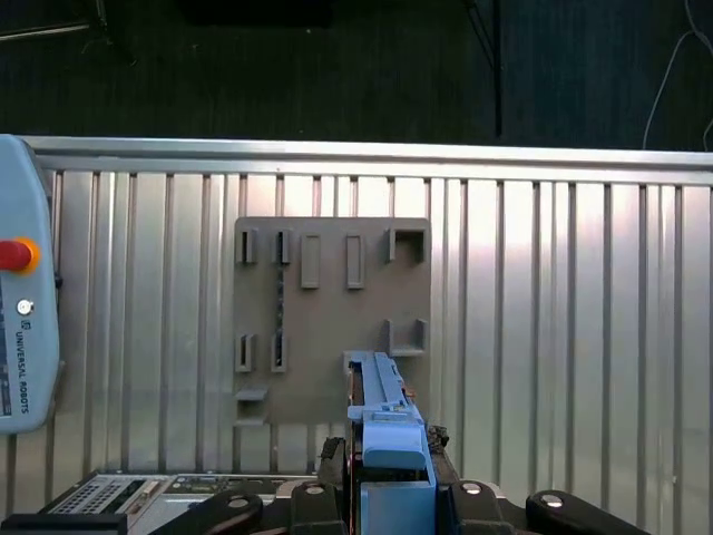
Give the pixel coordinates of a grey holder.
(335, 312)
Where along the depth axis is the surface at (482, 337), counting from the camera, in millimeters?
about 474 mm
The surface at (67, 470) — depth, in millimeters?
about 461 mm
